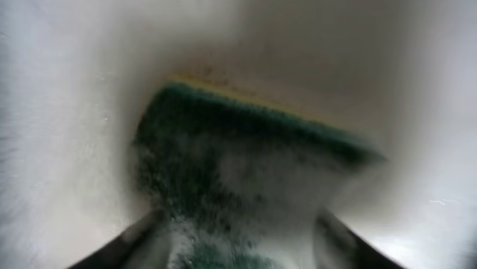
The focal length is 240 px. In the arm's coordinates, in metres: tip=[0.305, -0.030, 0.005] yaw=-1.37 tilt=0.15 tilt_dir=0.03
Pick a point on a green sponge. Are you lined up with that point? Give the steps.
Green sponge: at (246, 172)
Where the gripper would land: (237, 221)
Gap right in the image ≈ 0.003 m
Gap up in the image ≈ 0.024 m
Image right, in the arm's axes = (cos(yaw), sin(yaw)) = (cos(-1.37), sin(-1.37)) = (0.199, -0.980)
Image up, in the arm's axes = (-sin(yaw), cos(yaw)) = (0.980, 0.199)
Move = gap right * image right + gap up * image up = 0.003 * (0.199, -0.980) + 0.024 * (0.980, 0.199) = (0.024, 0.002) m
New position = tip + move = (0.305, -0.030) + (0.024, 0.002) = (0.329, -0.028) m
Distance to move = sqrt(0.024^2 + 0.002^2) = 0.024 m
Lined up (within 0.02 m)? 0.024 >= 0.02, so no
